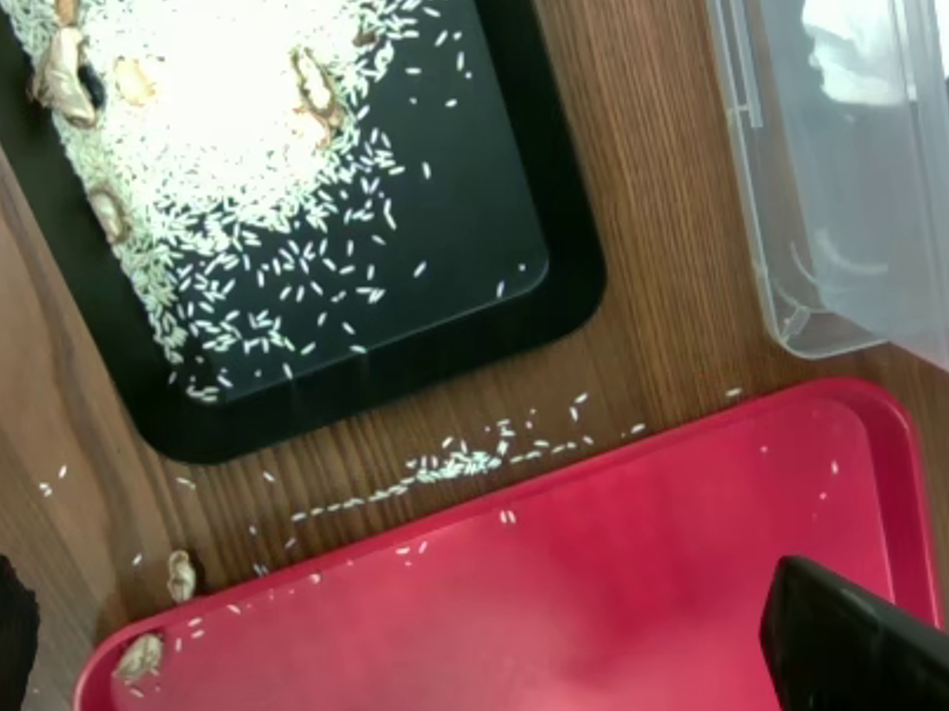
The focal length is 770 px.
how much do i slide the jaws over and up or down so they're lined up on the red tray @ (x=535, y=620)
7 cm right, 22 cm down
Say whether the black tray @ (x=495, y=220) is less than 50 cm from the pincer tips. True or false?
true
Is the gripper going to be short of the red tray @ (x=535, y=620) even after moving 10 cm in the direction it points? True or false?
true
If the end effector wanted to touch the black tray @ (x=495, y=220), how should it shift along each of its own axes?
4 cm right, 3 cm down, 24 cm forward
